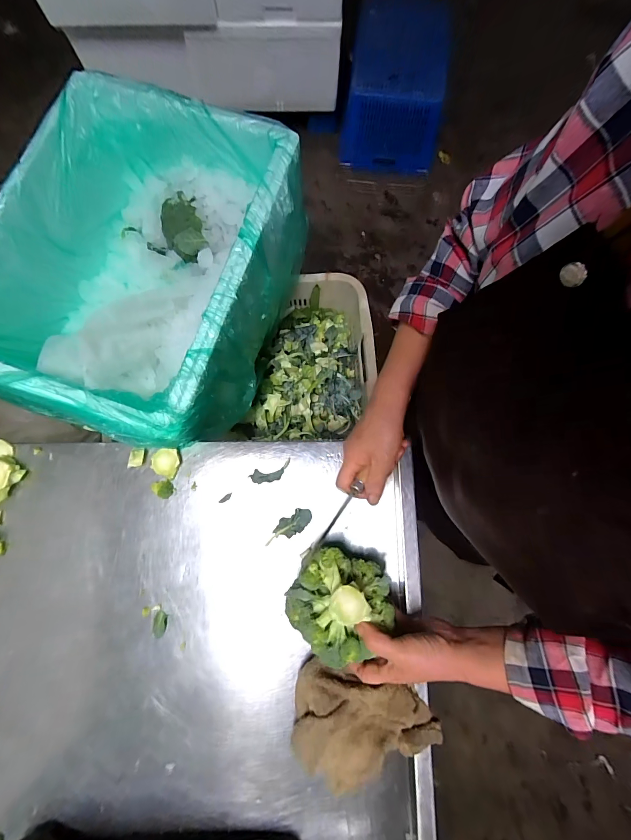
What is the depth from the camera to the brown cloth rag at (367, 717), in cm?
42.3
